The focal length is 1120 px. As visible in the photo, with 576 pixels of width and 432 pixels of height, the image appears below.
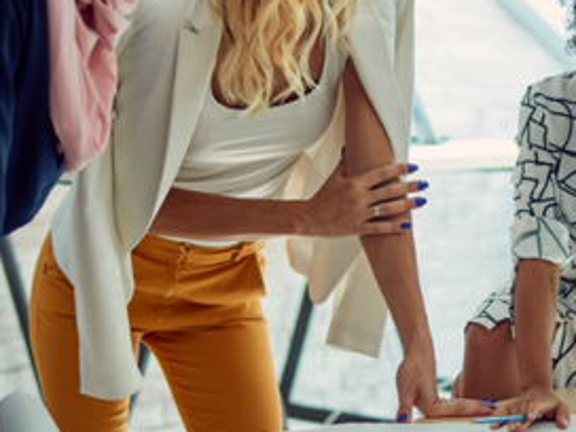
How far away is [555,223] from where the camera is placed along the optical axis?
1.79 metres

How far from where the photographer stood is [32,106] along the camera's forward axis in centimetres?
111

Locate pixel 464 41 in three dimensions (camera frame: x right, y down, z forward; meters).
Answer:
(0.77, -0.76, 4.81)

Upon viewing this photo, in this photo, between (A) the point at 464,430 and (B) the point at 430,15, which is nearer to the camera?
(A) the point at 464,430

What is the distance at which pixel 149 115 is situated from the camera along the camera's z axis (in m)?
1.65

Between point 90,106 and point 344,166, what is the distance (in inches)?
24.5

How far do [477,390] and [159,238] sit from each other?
569 millimetres

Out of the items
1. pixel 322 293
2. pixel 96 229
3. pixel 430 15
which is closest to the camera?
pixel 96 229

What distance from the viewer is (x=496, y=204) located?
499cm

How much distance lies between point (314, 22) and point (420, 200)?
0.32 meters

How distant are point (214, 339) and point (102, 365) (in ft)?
0.81

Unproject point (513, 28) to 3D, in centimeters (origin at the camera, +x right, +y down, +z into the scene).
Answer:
(102, -86, 500)

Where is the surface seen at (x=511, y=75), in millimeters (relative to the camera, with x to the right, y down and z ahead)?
(1020, -645, 5039)

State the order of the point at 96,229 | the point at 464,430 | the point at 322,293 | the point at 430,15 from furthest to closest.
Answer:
1. the point at 430,15
2. the point at 322,293
3. the point at 96,229
4. the point at 464,430

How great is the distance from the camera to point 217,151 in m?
1.75

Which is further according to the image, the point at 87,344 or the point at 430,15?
the point at 430,15

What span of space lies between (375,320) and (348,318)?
0.17 ft

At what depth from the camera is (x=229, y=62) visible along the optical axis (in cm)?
166

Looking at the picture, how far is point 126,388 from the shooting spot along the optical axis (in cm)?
165

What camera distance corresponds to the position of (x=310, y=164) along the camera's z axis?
1897 millimetres

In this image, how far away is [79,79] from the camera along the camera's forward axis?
3.82ft

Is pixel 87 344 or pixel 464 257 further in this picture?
pixel 464 257

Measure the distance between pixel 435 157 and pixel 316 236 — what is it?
184cm
